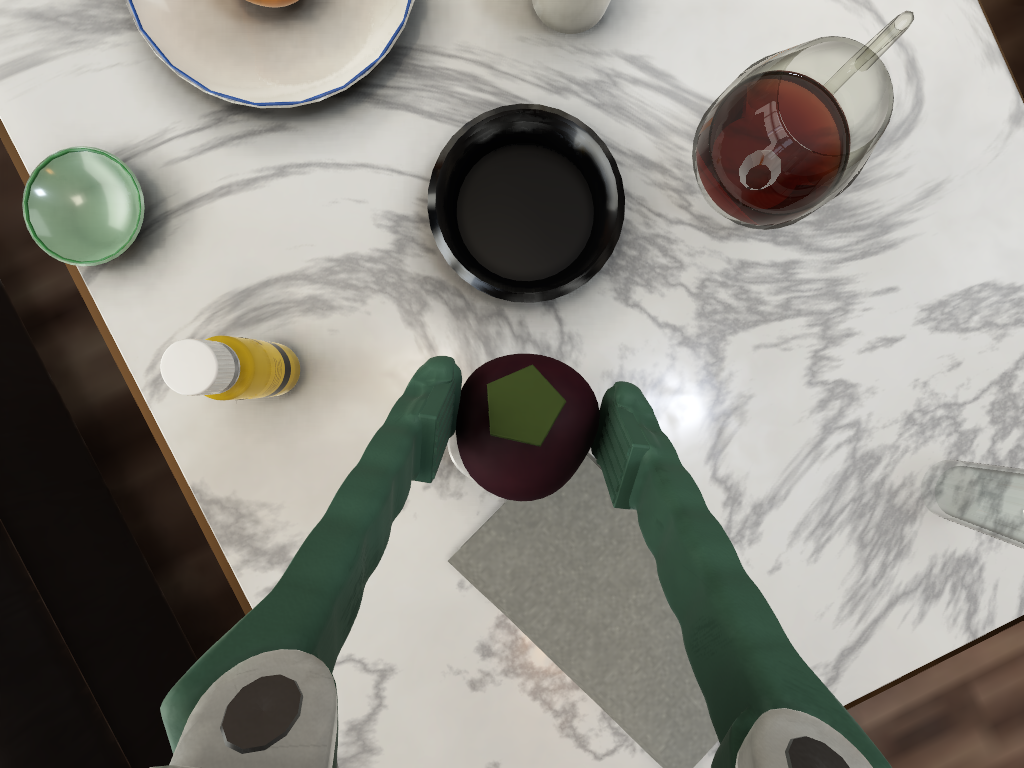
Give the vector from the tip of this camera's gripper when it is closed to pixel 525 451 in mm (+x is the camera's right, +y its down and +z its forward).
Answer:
(-2, 13, -22)

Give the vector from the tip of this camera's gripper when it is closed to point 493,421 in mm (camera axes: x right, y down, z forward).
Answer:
(-13, 3, -24)

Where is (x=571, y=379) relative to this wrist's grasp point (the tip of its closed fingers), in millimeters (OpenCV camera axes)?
(15, -12, -12)

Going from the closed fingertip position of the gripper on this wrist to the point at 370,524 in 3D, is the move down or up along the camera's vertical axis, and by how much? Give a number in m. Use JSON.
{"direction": "down", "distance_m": 0.021}

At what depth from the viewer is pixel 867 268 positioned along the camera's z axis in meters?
0.337

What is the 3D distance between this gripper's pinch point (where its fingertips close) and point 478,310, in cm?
17.0

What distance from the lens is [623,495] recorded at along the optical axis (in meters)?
0.147

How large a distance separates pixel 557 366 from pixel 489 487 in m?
0.052

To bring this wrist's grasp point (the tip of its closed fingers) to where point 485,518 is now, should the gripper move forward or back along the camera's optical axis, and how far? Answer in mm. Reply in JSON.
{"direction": "forward", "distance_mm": 157}

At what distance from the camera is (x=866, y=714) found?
78.8 cm

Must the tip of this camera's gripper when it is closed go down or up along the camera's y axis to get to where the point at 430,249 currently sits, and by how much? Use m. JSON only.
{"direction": "up", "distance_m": 0.107}

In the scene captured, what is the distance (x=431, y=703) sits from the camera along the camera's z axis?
13.19 inches

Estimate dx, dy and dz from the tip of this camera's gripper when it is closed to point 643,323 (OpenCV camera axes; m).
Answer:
(0.090, -0.054, 0.157)

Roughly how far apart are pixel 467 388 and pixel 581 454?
1.91 inches

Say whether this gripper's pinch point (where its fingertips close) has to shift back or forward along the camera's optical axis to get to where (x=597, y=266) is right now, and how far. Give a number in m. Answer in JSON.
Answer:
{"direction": "forward", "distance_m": 0.126}

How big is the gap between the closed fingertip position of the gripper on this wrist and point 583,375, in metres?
0.164

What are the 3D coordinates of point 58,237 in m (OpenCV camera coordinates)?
(-0.311, -0.100, 0.311)

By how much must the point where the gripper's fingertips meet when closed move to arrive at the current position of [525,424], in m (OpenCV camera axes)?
(-0.002, 0.004, -0.025)

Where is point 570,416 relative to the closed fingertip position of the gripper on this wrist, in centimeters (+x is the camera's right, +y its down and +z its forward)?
(1.4, 0.1, -2.0)

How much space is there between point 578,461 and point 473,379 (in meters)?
0.049
